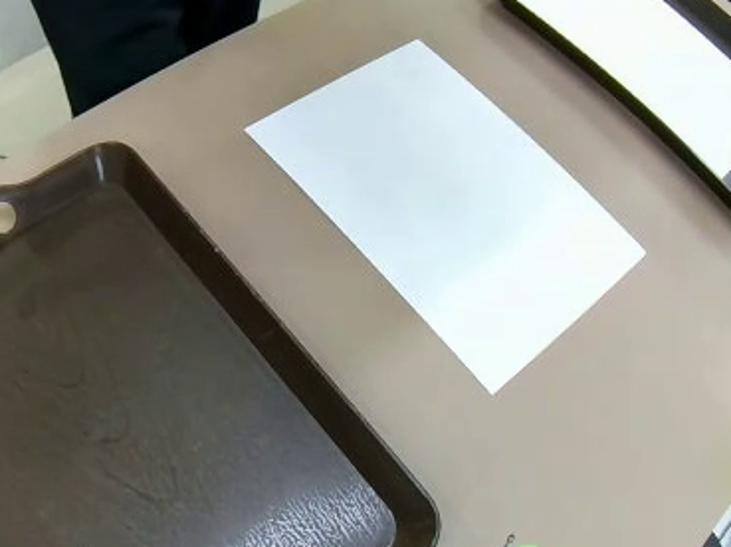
(1) Is the spot at (x=187, y=347) nearer to the camera than the spot at (x=648, y=272), or the other way round?
Solution: Of the two, the spot at (x=648, y=272) and the spot at (x=187, y=347), the one nearest the camera is the spot at (x=187, y=347).
(2) How far off is the spot at (x=333, y=109) from whoever took this picture? Measure in cm.
Solution: In camera coordinates, the spot at (x=333, y=109) has a depth of 61.7 cm.
(3) From where the camera is, is the spot at (x=525, y=415) the more distant one compared to the spot at (x=512, y=153)? Write 1 for yes and 0 for no.
Solution: 0
(4) The spot at (x=187, y=347) is how far from the spot at (x=545, y=294)? Measure in cm.
Solution: The distance separating the spot at (x=545, y=294) and the spot at (x=187, y=347) is roughly 28.2 cm.
(5) I'd like the distance from the camera to the spot at (x=690, y=337). Measure in cm.
Solution: The distance from the camera to the spot at (x=690, y=337) is 57.2 cm.
(6) Find the distance between the spot at (x=648, y=272) and the spot at (x=525, y=415). Measure in cm.
Solution: The Euclidean distance from the spot at (x=648, y=272) to the spot at (x=525, y=415) measures 18.8 cm.
